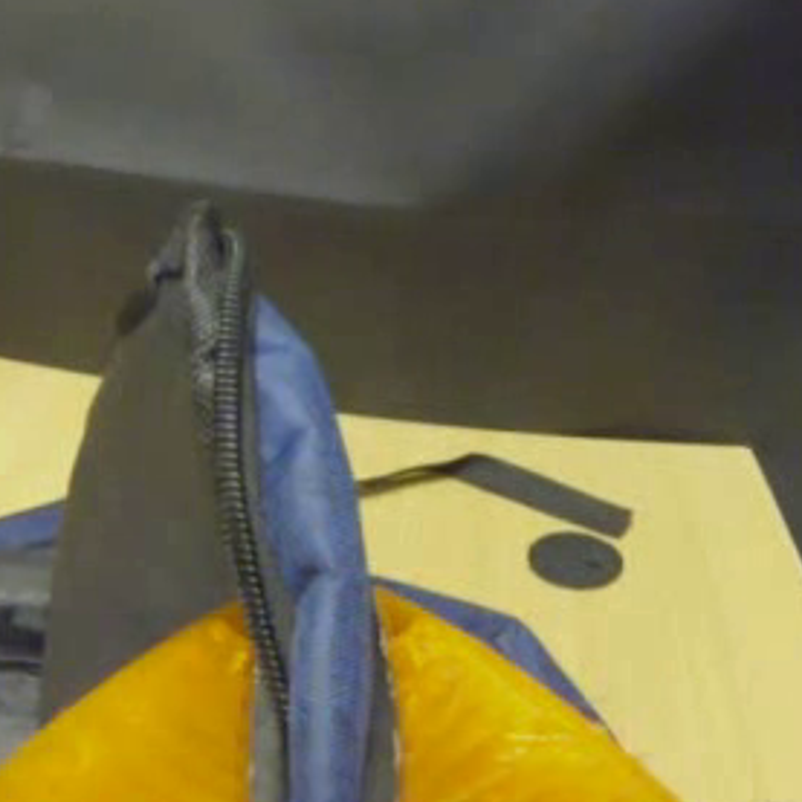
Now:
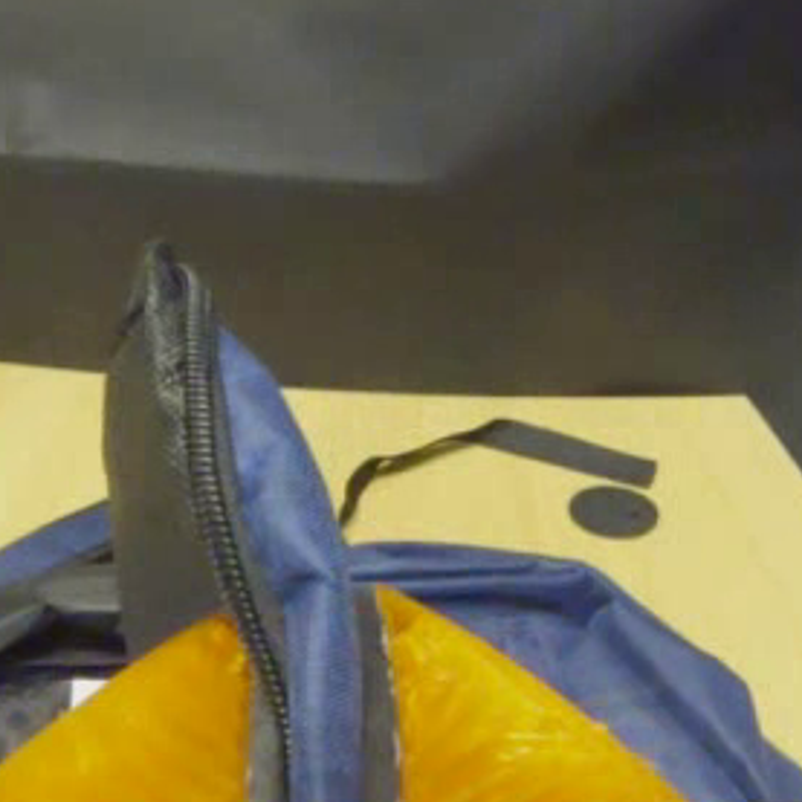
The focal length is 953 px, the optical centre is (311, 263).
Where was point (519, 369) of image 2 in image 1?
[500, 403]
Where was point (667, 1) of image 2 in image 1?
[667, 25]
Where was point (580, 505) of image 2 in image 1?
[541, 550]
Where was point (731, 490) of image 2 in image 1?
[707, 547]
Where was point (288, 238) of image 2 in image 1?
[269, 254]
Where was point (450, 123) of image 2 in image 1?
[434, 145]
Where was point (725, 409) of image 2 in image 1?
[721, 459]
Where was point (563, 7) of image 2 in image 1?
[555, 28]
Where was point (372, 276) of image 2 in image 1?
[353, 297]
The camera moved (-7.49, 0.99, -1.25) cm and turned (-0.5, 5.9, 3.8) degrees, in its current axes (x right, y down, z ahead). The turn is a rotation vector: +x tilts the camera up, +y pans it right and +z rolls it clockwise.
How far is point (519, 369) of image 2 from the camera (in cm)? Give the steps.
In image 1: (500, 403)
Lens distortion: too large to triangulate
Depth by eye: about 66.1 cm
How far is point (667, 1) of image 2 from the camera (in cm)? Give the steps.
In image 1: (667, 25)
Lens distortion: too large to triangulate
Depth by eye: about 51.7 cm
